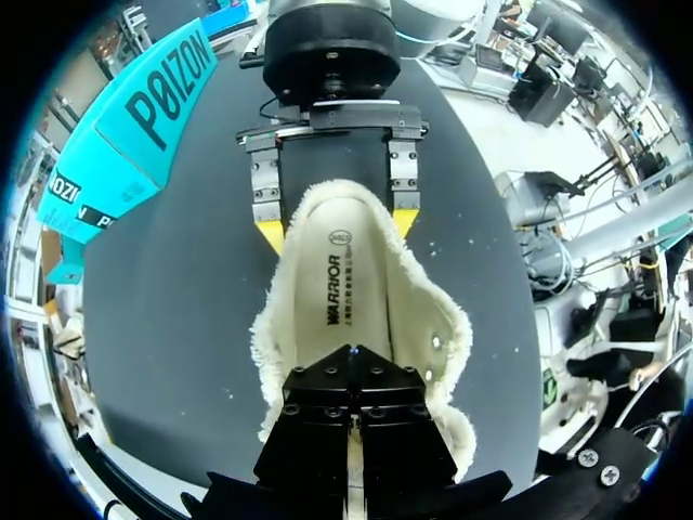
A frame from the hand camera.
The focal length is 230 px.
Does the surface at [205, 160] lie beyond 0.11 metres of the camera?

Yes.

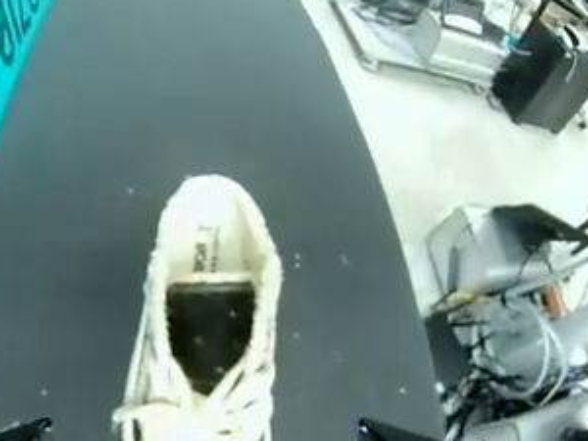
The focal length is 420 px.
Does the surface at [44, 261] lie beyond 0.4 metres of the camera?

No.

